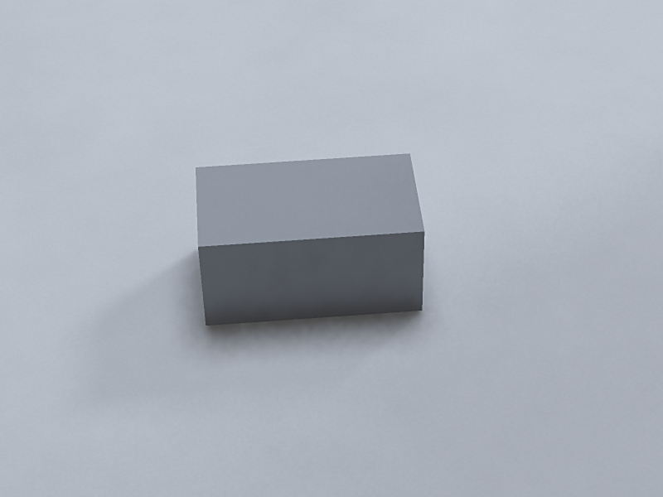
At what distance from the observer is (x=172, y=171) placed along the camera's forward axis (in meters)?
0.48

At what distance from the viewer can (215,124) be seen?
501 mm

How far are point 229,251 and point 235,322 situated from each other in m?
0.03

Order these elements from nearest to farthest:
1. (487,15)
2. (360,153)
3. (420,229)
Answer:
(420,229) < (360,153) < (487,15)

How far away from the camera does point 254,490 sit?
394 mm

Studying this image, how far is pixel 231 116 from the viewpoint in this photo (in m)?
0.50

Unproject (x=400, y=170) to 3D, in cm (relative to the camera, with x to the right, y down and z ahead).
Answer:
(1.9, -2.1, 43.8)

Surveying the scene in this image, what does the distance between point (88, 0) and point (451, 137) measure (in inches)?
5.67

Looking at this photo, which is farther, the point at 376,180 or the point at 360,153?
the point at 360,153

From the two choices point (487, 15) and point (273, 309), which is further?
point (487, 15)

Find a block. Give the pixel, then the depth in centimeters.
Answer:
(309, 238), 41.8 centimeters

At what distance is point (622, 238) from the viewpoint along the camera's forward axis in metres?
0.46

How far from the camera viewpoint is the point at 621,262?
0.45 m

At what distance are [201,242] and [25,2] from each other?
0.17 m

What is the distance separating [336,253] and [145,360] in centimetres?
5.9

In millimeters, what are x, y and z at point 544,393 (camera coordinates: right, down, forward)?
(55, 38, 416)

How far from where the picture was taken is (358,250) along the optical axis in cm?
42.2

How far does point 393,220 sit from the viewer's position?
42.3 centimetres
